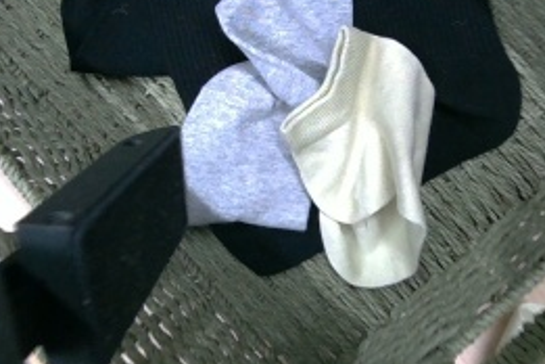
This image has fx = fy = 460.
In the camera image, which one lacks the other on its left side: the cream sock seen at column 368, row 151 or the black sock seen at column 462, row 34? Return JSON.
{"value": "the cream sock"}
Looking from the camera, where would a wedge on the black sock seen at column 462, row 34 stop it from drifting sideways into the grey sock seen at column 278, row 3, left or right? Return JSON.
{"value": "left"}
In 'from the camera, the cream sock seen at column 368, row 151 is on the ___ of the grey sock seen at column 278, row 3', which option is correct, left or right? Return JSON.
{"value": "right"}
